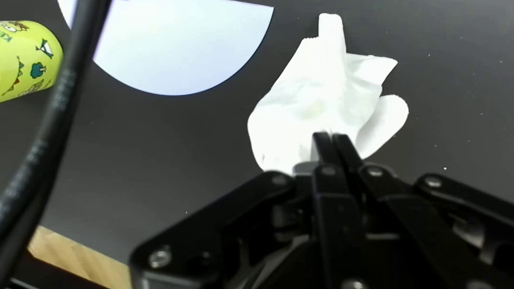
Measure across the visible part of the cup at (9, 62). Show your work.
Actual span ~ 8.7 cm
Edges: (9, 21), (9, 99)
Apparent span = 99 - 21 = 78 px
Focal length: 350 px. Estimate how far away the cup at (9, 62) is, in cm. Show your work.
Distance from the camera = focal length * actual span / apparent span = 350 * 8.7 / 78 = 39.0 cm
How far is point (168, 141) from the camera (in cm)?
45.3
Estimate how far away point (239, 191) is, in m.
0.114
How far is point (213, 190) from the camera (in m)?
0.465
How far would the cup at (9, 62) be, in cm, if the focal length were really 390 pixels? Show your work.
Distance from the camera = focal length * actual span / apparent span = 390 * 8.7 / 78 = 43.5 cm
